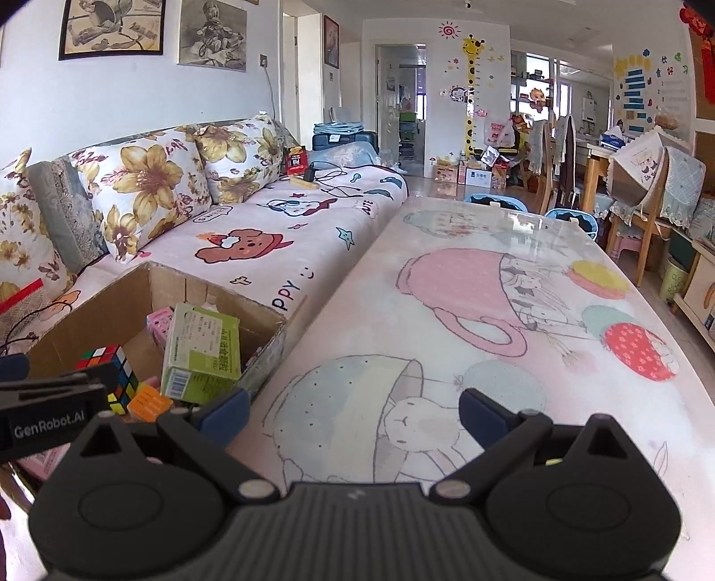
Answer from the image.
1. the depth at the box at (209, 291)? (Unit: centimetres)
~35.8 centimetres
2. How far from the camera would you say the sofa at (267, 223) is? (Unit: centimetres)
~108.7 centimetres
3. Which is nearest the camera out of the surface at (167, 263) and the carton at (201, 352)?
the carton at (201, 352)
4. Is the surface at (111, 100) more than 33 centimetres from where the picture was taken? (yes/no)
yes
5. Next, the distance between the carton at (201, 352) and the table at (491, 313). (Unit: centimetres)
~36.1 centimetres
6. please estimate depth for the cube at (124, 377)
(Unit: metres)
~0.266 metres
